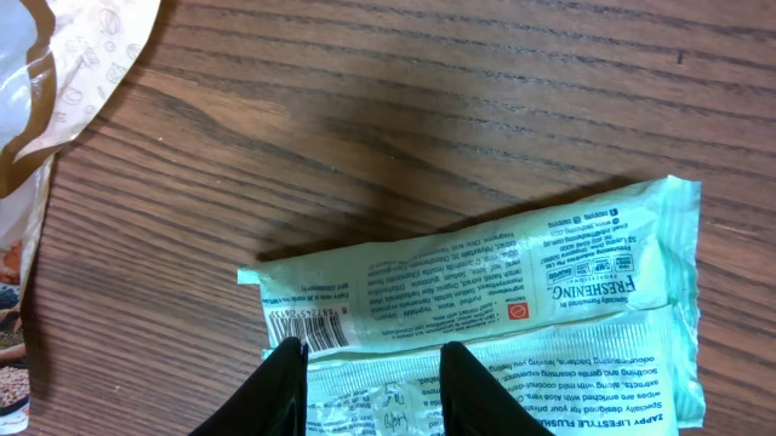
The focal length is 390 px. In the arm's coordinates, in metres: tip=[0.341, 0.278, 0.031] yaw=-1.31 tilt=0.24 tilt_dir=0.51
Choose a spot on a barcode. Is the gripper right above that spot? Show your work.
Barcode: pixel (319, 332)
Spot straight below the gripper: (388, 322)
Error right in the image ≈ -0.021 m
Error up in the image ≈ -0.005 m
Image right, in the arm's axes = (cos(yaw), sin(yaw)) = (cos(-1.31), sin(-1.31)) = (0.258, -0.966)
Image up, in the arm's axes = (-sin(yaw), cos(yaw)) = (0.966, 0.258)
Move = error right * image right + error up * image up = -0.021 * (0.258, -0.966) + (-0.005) * (0.966, 0.258) = (-0.010, 0.019) m
Goal = tip + move = (0.341, 0.278) + (-0.010, 0.019) = (0.331, 0.297) m
Distance to move = sqrt((-0.010)^2 + 0.019^2) = 0.021 m
Lined up (within 0.02 m)? 0.021 >= 0.02, so no
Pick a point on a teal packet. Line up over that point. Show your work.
Teal packet: pixel (580, 260)
Spot straight below the gripper: (388, 322)
Error right in the image ≈ 0.052 m
Error up in the image ≈ 0.020 m
Image right, in the arm's axes = (cos(yaw), sin(yaw)) = (cos(-1.31), sin(-1.31)) = (0.258, -0.966)
Image up, in the arm's axes = (-sin(yaw), cos(yaw)) = (0.966, 0.258)
Move = error right * image right + error up * image up = 0.052 * (0.258, -0.966) + 0.020 * (0.966, 0.258) = (0.033, -0.045) m
Goal = tip + move = (0.341, 0.278) + (0.033, -0.045) = (0.374, 0.233) m
Distance to move = sqrt(0.033^2 + (-0.045)^2) = 0.056 m
Lined up before moving (within 0.02 m)? 0.056 >= 0.02, so no
